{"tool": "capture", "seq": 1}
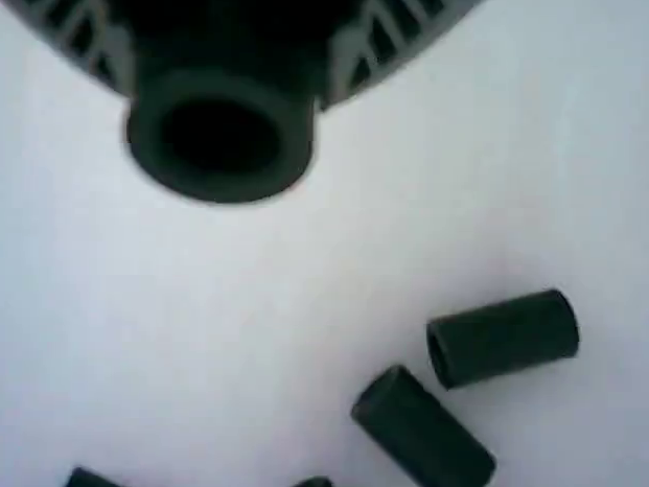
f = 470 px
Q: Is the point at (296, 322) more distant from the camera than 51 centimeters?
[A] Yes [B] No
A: B
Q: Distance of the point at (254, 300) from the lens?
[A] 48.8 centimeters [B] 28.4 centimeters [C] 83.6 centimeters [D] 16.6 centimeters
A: B
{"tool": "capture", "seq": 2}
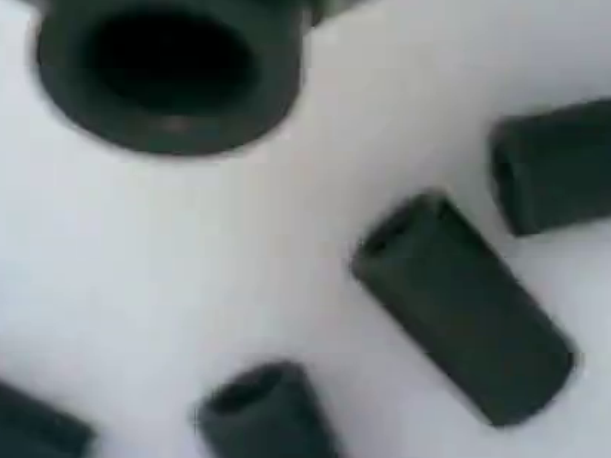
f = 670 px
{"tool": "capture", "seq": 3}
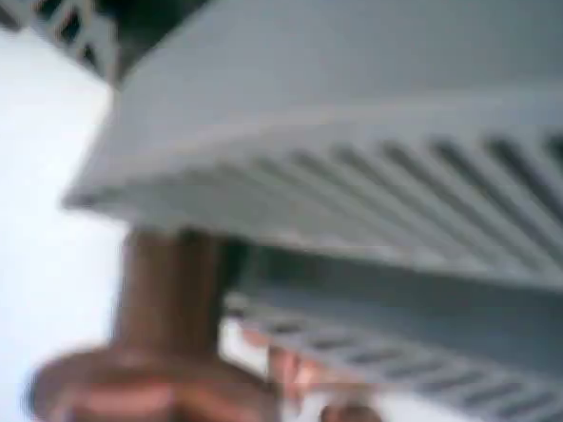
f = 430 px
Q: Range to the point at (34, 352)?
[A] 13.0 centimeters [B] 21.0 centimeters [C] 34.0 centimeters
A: B
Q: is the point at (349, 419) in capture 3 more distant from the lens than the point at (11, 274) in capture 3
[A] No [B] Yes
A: A
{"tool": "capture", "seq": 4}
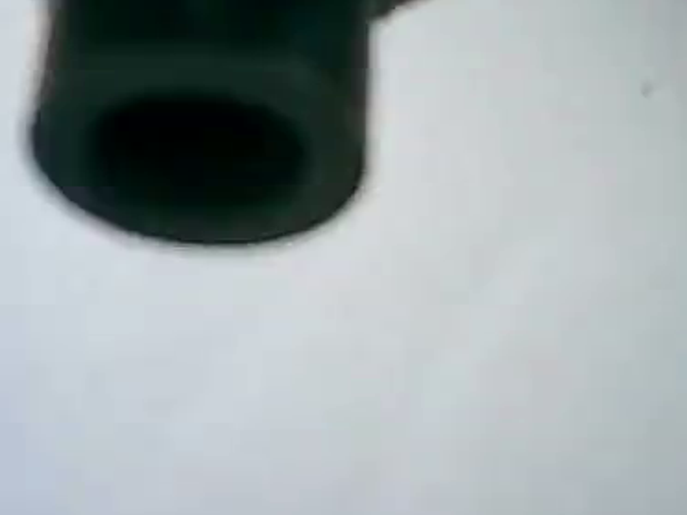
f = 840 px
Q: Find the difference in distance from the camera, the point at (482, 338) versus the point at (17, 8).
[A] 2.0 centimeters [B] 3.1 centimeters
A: B
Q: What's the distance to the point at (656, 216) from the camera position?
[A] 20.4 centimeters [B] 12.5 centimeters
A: A
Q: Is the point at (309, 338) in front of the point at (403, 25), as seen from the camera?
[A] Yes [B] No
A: B
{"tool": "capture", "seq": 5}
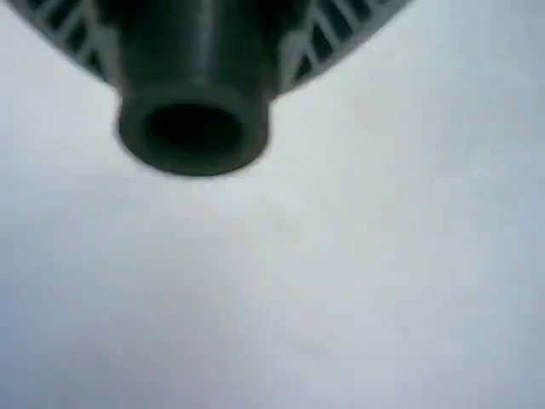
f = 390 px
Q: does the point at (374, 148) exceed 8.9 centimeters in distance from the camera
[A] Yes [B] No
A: A
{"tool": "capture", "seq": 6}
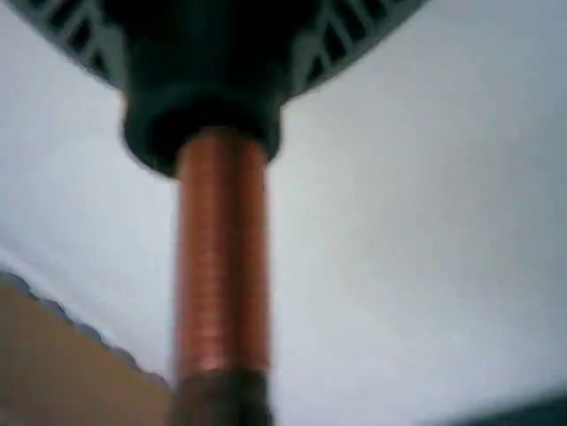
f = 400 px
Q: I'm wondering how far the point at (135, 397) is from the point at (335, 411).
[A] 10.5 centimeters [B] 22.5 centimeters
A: A
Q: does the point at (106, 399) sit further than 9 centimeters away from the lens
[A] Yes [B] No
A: A
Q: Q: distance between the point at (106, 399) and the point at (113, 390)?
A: 0.5 centimeters
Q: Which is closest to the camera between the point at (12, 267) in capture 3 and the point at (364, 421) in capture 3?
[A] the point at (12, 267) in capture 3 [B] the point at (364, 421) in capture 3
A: B
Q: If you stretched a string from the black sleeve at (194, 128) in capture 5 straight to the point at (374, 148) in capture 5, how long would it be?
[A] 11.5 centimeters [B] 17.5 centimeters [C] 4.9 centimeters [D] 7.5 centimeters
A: A
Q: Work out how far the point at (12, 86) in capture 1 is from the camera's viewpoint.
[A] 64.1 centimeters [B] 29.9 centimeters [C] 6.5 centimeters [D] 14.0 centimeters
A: B
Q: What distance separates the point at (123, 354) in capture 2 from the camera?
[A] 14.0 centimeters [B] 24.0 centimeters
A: B
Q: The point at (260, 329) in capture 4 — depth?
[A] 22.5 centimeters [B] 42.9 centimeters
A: A
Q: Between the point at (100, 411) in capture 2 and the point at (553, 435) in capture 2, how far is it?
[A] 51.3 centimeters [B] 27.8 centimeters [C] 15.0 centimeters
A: C
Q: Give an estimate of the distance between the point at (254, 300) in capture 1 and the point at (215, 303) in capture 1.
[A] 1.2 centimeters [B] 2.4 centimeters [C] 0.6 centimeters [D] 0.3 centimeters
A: B
